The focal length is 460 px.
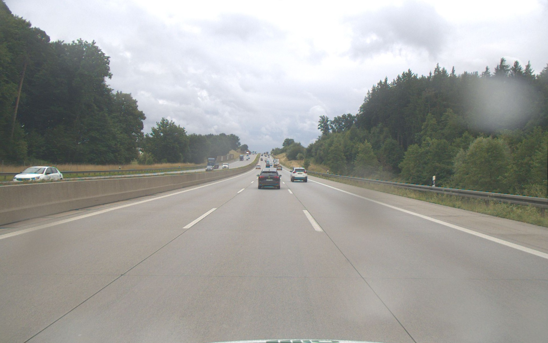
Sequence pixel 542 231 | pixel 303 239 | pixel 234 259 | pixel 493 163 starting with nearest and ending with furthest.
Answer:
pixel 234 259, pixel 303 239, pixel 542 231, pixel 493 163

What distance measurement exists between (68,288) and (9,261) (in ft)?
7.83

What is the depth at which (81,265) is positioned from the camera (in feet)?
24.0

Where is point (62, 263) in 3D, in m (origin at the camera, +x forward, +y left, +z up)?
(7.41, 3.47, -1.46)

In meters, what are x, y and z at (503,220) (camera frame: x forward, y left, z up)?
(14.87, -7.27, -1.60)

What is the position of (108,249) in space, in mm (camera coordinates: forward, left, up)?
(8840, 3271, -1466)

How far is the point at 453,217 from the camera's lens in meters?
15.7

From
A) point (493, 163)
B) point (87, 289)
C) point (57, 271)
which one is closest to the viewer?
point (87, 289)

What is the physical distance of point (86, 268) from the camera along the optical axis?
23.0 feet

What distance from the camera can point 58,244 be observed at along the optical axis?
9187mm

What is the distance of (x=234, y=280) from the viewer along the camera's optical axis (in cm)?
651

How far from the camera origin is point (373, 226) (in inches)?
507

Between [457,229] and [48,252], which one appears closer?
[48,252]

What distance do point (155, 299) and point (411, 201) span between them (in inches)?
805

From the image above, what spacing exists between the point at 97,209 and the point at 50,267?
1040cm

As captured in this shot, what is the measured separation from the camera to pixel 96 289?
582 cm

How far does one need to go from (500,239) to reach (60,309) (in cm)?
939

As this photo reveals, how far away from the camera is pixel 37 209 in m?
14.1

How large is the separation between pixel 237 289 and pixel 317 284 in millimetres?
1101

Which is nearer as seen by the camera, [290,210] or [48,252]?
[48,252]

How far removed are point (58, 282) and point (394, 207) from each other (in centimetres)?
1572

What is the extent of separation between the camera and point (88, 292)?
562 centimetres
